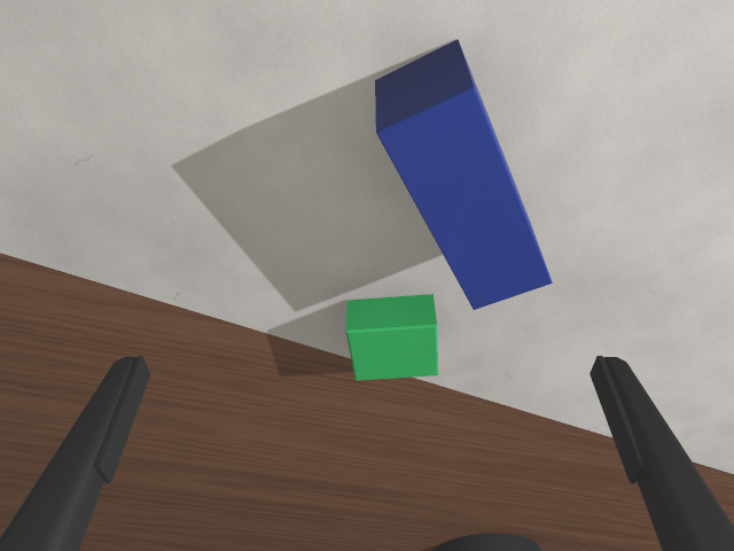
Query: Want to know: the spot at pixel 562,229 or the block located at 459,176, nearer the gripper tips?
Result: block located at 459,176
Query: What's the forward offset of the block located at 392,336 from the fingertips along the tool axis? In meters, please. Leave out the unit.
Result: 0.088
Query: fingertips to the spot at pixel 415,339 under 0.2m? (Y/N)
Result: Y
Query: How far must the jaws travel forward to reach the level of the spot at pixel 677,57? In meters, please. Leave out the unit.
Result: 0.108
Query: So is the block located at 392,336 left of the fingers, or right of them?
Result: right
